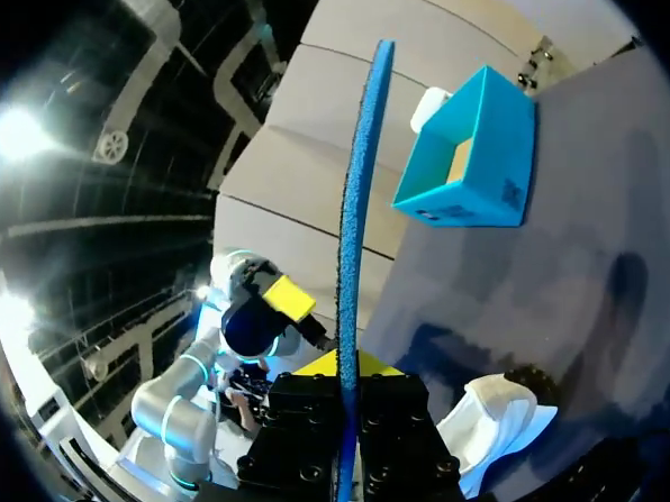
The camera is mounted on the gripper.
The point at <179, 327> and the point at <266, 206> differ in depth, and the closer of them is the point at <266, 206>.
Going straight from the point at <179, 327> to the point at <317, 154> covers 21 ft.
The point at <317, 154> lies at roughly 6 ft from the camera.
